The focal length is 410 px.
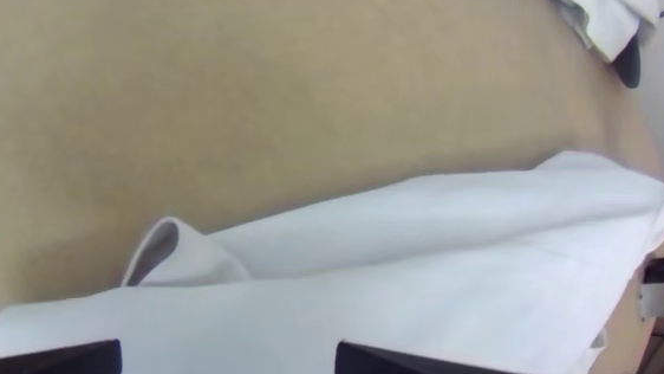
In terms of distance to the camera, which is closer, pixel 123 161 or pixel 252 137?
pixel 123 161

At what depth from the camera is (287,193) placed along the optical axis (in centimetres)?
22.2

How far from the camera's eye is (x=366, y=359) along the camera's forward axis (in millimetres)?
95

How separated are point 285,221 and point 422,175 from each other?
0.106 meters

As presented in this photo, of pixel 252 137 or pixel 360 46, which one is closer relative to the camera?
pixel 252 137

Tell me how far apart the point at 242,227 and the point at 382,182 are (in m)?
0.094

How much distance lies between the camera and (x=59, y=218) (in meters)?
0.164

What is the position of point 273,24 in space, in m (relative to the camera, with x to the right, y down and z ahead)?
(-0.032, -0.104, 0.244)

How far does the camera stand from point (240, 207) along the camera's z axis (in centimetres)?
20.8

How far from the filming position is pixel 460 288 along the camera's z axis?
0.229 metres

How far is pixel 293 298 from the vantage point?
19.5 centimetres

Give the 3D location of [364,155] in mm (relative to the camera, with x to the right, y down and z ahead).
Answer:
(20, -19, 251)

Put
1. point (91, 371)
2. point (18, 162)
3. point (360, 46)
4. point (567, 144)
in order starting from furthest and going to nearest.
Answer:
point (567, 144) → point (360, 46) → point (18, 162) → point (91, 371)

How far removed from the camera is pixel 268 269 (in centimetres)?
20.4

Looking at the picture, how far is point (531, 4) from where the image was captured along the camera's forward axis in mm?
428

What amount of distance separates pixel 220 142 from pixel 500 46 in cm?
29.4

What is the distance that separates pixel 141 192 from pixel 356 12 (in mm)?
196

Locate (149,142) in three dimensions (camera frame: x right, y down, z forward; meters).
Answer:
(-0.092, -0.025, 0.193)

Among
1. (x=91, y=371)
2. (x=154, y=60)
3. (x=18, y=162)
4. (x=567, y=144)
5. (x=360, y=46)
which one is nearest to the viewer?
(x=91, y=371)

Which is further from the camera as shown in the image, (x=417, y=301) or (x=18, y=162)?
(x=417, y=301)

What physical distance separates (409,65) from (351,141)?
0.285ft

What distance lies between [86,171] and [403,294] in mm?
176

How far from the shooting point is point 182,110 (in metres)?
0.205
